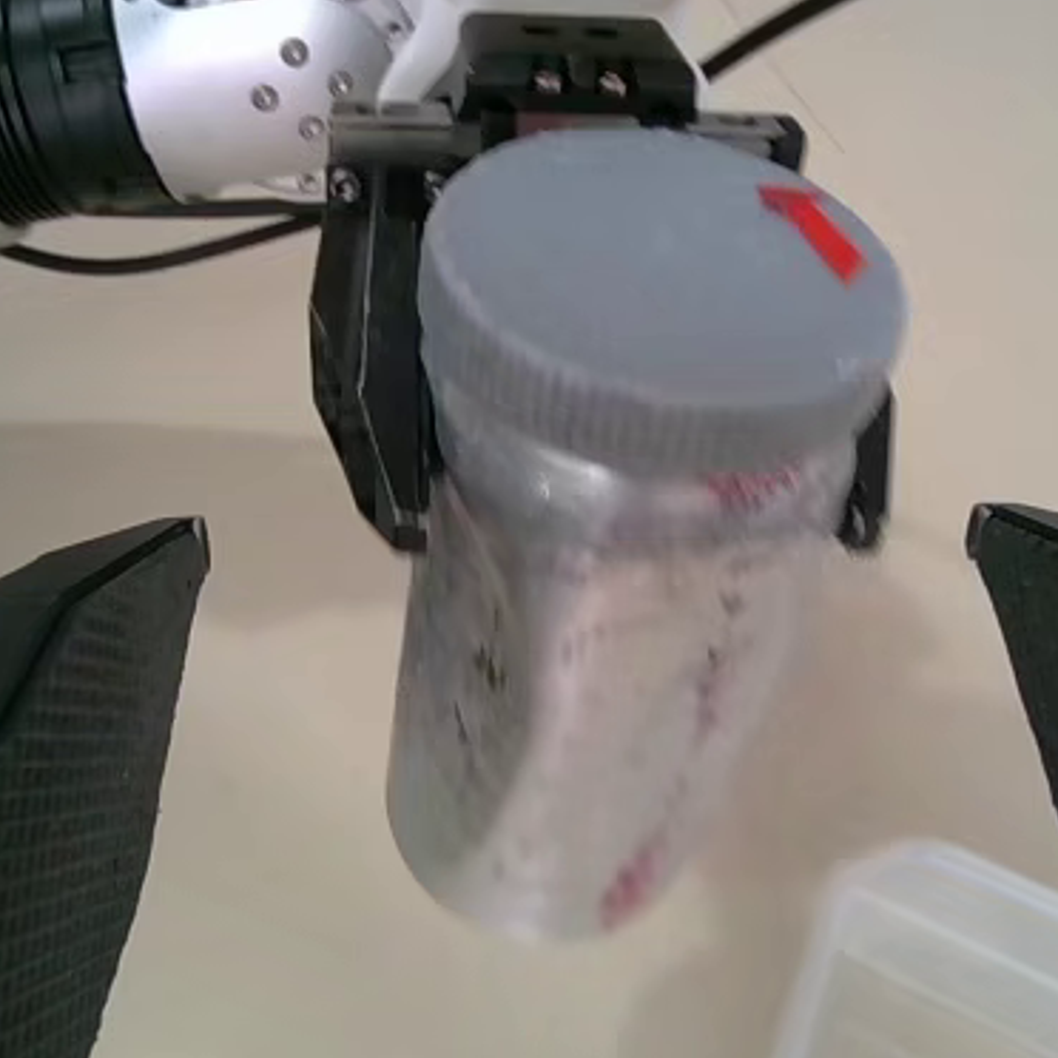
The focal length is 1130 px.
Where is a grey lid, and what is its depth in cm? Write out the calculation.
Position in the image: (635, 308)
Edges: (419, 301), (902, 301)
Size in pixels = 902 - 419 = 483 px
Physical size ~ 4.7 cm
Depth = focal length * physical size / size in pixels = 1130 * 4.7 / 483 = 11.0 cm
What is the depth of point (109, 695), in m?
0.08
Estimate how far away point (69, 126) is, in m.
0.23
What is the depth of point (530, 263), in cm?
10.4
